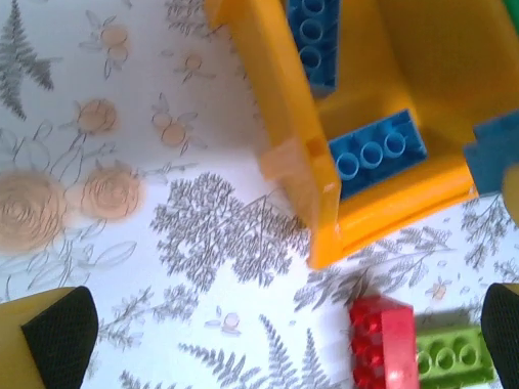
would the gripper's fingertips end up short of the blue brick near [381, 149] after going 30 cm forward? Return a boolean.
false
State which side of the image the red lego near [385, 373] should be moved toward to align with the gripper.
left
right or left: the orange-yellow plastic bin near [431, 45] position relative to gripper in the photo?
right
Should the gripper move down or up in the image if it needs to back off from the red lego near [385, 373]?
up
in the photo, which way should the gripper shift sideways to get in line with the blue brick near [381, 149]?
right
Going by the picture alone, is the orange-yellow plastic bin near [431, 45] up or down from the blue brick near [381, 149]? One word.
up
